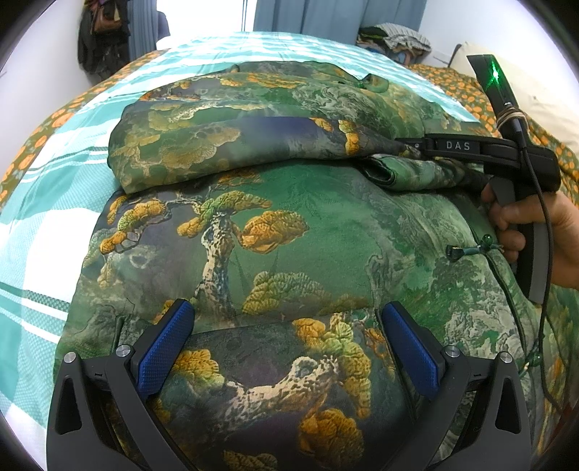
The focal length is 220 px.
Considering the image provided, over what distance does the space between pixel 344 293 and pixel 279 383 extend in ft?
0.165

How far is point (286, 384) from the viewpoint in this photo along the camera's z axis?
0.236 ft

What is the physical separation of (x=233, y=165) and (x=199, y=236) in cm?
5.2

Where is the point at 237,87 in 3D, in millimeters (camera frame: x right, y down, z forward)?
(-53, -155, 181)

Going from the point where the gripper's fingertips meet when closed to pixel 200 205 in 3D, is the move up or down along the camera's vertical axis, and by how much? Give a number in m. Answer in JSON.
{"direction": "up", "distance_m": 0.055}

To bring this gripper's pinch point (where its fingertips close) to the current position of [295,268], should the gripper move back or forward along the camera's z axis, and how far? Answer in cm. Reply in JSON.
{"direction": "back", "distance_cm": 2.9}

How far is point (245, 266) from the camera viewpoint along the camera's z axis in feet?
0.330

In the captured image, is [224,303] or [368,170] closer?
[224,303]

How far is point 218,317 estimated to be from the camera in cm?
9.3

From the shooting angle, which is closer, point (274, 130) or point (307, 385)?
point (307, 385)

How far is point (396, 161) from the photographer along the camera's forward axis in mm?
138

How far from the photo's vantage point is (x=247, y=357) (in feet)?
0.264

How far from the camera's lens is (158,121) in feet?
0.428

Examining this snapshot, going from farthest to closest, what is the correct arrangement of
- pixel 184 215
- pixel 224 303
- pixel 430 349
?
pixel 184 215
pixel 224 303
pixel 430 349

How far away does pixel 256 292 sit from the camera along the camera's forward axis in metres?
0.096

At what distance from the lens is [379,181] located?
0.454 ft

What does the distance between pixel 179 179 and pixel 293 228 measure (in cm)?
8.0

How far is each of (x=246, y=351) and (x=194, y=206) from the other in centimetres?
8.4

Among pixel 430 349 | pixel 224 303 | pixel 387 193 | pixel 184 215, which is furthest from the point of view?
pixel 387 193

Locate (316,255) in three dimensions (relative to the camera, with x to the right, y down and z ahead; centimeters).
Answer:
(1.3, 0.7, 10.5)

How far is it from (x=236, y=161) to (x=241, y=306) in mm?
87

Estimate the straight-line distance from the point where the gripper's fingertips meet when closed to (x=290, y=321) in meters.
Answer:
0.038

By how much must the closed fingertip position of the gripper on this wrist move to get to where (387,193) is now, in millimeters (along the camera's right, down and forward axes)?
(66, -67, 7)

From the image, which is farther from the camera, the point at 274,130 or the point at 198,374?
the point at 274,130

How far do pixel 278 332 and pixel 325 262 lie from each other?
39mm

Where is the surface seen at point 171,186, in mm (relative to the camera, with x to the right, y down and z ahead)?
(-78, -36, 128)

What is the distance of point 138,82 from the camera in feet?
0.925
